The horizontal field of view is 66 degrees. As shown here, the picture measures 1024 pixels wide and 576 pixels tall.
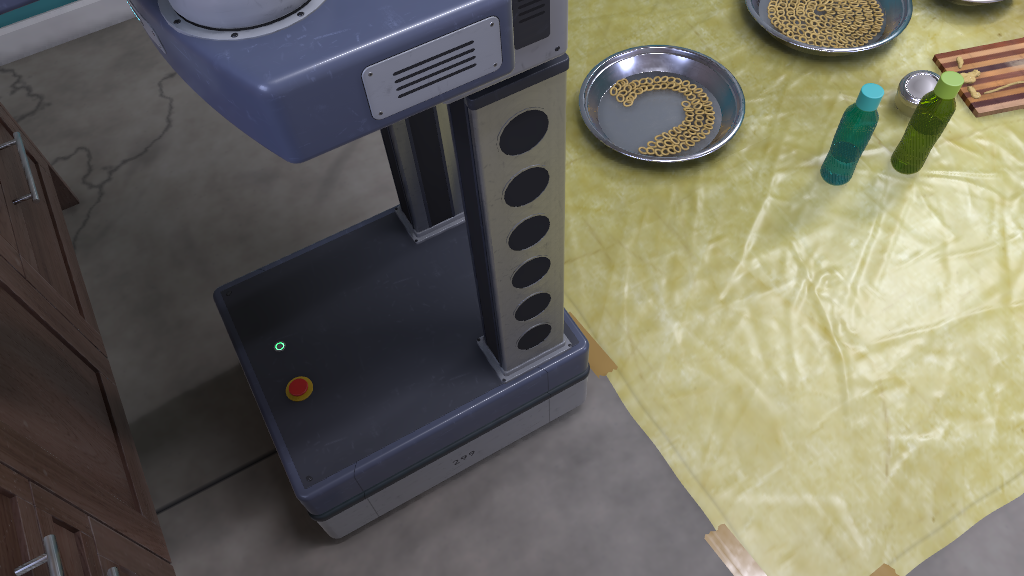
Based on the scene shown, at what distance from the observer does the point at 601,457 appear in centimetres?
154.5

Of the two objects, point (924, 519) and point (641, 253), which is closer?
point (924, 519)

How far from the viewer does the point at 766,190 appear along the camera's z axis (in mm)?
1881

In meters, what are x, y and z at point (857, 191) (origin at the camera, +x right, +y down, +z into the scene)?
(0.825, -0.230, 1.869)

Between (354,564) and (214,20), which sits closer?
(214,20)

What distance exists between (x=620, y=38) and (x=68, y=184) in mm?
1521

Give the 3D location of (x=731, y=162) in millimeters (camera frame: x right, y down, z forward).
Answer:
(543, -311, 1938)

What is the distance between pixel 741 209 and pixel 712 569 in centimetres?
84.2

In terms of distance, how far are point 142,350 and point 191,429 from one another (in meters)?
0.24

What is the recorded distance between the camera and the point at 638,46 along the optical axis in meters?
2.11

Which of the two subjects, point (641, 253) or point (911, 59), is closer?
point (641, 253)

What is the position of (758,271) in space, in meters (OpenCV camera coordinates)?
(0.555, -0.037, 1.762)

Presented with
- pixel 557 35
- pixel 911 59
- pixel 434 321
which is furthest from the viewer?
pixel 911 59

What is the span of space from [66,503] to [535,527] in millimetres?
790

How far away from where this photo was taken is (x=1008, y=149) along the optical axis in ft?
6.29

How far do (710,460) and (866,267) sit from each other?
23.70 inches

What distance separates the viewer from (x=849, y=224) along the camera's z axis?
1819 mm

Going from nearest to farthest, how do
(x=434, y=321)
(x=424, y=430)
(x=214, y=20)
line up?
1. (x=214, y=20)
2. (x=424, y=430)
3. (x=434, y=321)

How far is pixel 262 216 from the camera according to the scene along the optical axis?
192.1 centimetres

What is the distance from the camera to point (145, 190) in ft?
6.52

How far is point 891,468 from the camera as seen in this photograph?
4.925 feet

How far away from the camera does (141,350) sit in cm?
173.0

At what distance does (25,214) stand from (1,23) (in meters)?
1.05
